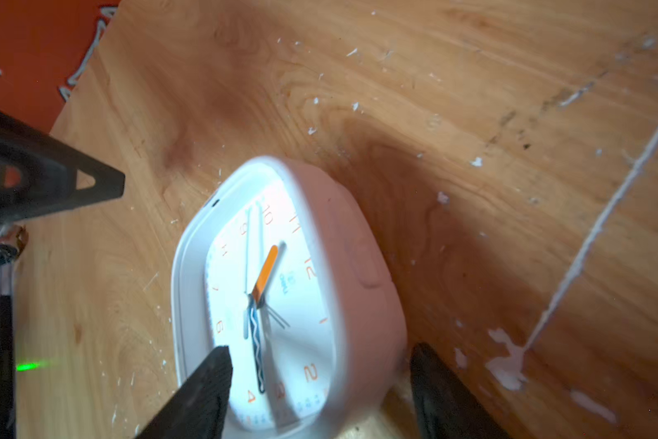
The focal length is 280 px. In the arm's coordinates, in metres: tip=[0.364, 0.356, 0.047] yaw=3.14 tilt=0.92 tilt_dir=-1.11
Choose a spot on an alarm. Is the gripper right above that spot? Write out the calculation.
Alarm: at (277, 282)
Where the gripper would land: (358, 349)
Error right in the picture ≈ -0.029 m
Error up in the picture ≈ 0.026 m
Picture right, in the arm's axes = (cos(yaw), sin(yaw)) = (cos(3.14), sin(3.14)) = (-1.000, 0.002)
Picture up, in the arm's axes = (-sin(yaw), cos(yaw)) = (-0.002, -1.000)
Move = error right × picture right + error up × picture up = -0.029 × (-1.000, 0.002) + 0.026 × (-0.002, -1.000) = (0.029, -0.026) m
Target = tip + move = (0.364, 0.356) + (0.029, -0.026) = (0.393, 0.330) m
Length of the move = √(0.029² + (-0.026)²) = 0.039 m
Lined up (within 0.02 m)? 0.039 ≥ 0.02, so no
